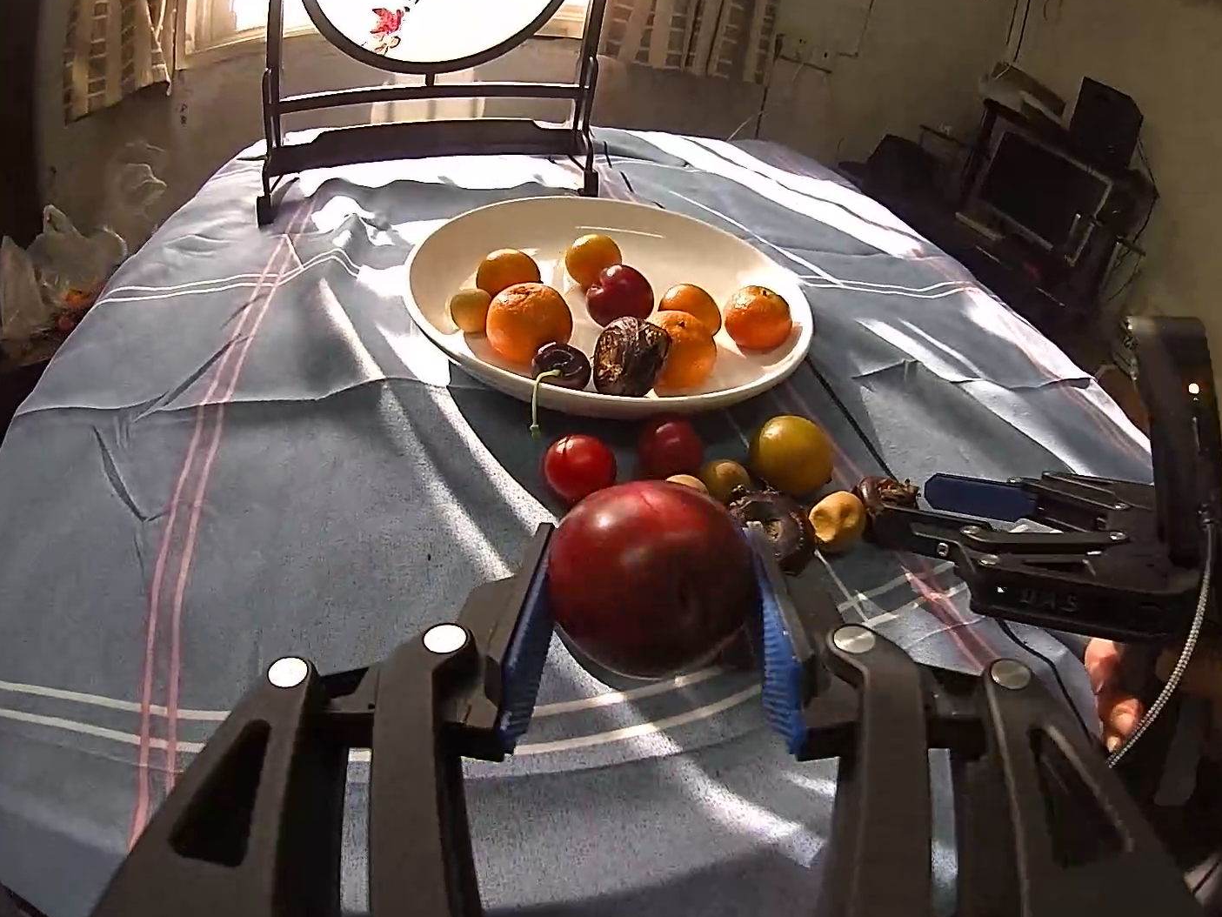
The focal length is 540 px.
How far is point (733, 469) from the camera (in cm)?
23.3
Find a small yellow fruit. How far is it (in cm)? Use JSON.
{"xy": [838, 517], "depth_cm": 21.9}
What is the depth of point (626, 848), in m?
0.119
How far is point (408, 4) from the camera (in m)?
0.380
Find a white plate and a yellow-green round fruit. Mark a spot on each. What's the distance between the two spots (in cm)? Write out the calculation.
White plate: at (675, 250), depth ~ 41.4 cm
Yellow-green round fruit: at (791, 453), depth ~ 23.7 cm
Difference in the image plane ~ 15.2 cm
Depth difference = 41.4 - 23.7 = 17.7 cm
Total distance = sqrt(difference in the image plane**2 + depth difference**2) = sqrt(15.2**2 + 17.7**2) = 23.3 cm
